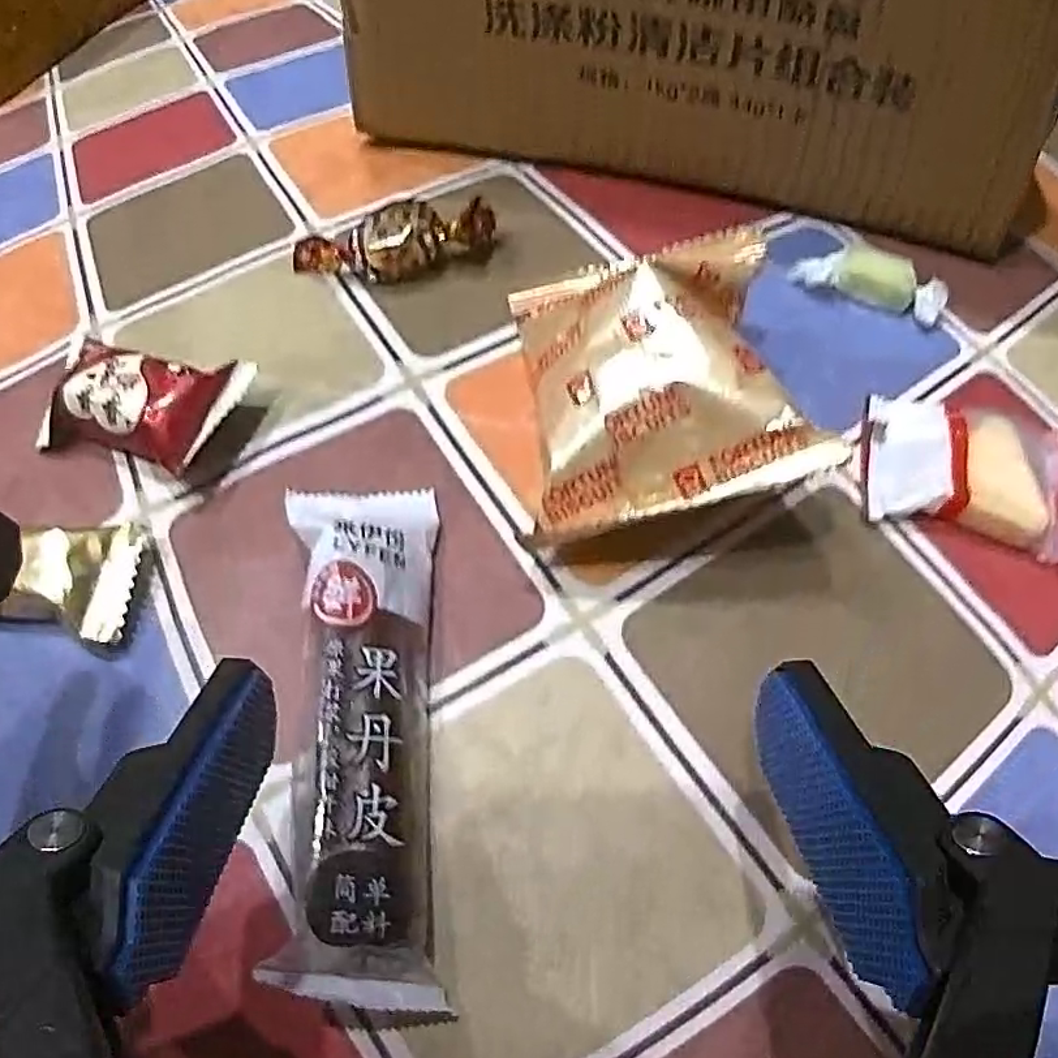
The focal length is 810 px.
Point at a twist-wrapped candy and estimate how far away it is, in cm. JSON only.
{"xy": [403, 236], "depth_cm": 21.2}
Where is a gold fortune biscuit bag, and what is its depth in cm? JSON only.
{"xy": [663, 413], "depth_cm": 15.4}
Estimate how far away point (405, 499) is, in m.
0.17
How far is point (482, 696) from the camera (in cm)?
14.8
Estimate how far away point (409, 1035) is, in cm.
10.8
